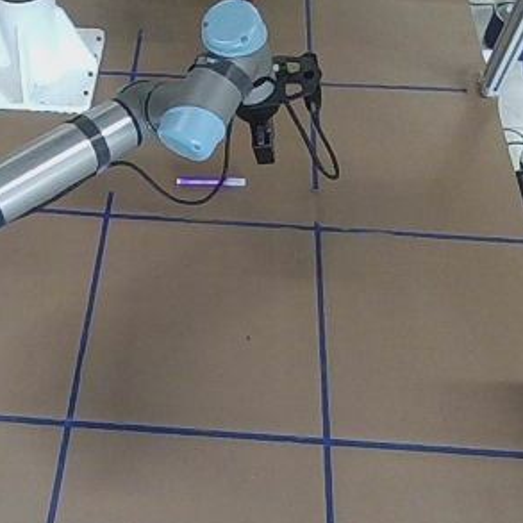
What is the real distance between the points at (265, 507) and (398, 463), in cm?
21.4
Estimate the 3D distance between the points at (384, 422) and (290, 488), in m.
0.18
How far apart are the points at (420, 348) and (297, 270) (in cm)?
24.6
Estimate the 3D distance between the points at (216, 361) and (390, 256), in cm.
38.1
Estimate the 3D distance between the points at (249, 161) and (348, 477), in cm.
63.7
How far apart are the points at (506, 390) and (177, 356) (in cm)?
53.0
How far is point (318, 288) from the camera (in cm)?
116.6
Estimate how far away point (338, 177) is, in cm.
130.5
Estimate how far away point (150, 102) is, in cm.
86.9
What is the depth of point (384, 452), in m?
1.00
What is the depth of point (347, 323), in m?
1.12
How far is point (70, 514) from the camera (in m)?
0.95
